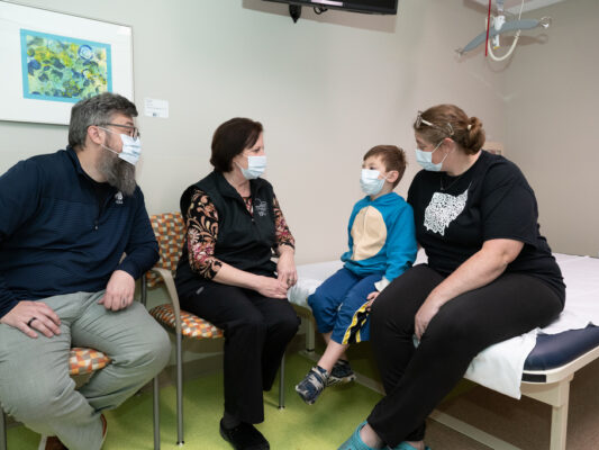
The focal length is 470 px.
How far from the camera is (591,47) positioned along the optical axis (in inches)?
134

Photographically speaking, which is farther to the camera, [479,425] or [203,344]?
[203,344]

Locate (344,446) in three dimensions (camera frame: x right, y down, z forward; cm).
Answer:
(16, 76, 162)

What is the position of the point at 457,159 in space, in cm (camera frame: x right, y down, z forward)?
(58, -24, 171)

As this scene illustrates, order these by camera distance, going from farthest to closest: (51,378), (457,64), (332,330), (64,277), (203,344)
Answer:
1. (457,64)
2. (203,344)
3. (332,330)
4. (64,277)
5. (51,378)

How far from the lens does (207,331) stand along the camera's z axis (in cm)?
168

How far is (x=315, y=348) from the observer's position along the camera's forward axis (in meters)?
2.68

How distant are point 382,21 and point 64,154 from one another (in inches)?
83.1

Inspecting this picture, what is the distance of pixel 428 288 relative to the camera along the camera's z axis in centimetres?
172

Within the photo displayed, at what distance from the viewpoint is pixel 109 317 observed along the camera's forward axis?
5.22 ft

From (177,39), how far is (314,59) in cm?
81

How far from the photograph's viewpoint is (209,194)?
1.86 metres

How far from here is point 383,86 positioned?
2978mm

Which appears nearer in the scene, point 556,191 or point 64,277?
point 64,277

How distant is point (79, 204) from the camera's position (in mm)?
1606

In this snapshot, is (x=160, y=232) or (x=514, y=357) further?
(x=160, y=232)

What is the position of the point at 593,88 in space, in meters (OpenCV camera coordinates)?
(2.12, -0.98, 3.40)

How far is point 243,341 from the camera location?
5.34ft

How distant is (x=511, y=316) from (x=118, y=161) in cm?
142

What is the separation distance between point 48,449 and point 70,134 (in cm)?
108

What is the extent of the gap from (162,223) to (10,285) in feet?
2.27

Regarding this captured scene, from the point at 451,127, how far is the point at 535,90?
2.53 metres

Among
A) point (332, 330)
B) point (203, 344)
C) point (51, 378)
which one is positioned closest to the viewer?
point (51, 378)
